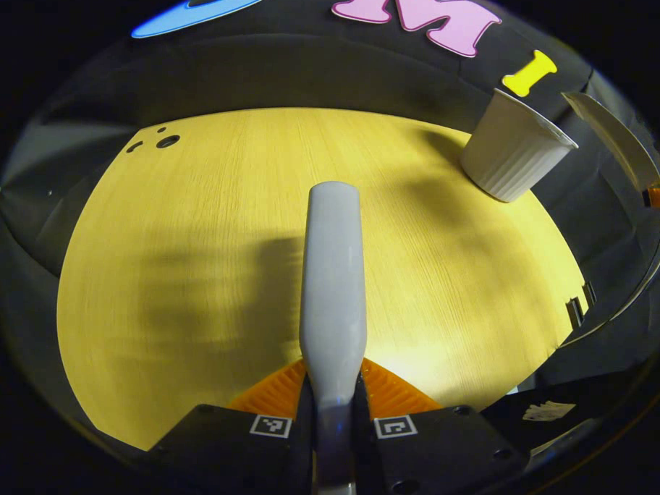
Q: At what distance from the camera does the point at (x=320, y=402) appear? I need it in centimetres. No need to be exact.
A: 9
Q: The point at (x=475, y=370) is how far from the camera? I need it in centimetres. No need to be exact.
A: 21
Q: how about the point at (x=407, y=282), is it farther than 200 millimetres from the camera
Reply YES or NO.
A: YES
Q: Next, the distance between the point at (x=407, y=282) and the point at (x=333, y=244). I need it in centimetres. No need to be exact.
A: 16
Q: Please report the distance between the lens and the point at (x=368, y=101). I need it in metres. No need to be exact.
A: 0.49
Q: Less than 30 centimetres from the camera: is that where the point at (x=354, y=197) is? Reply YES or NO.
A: YES
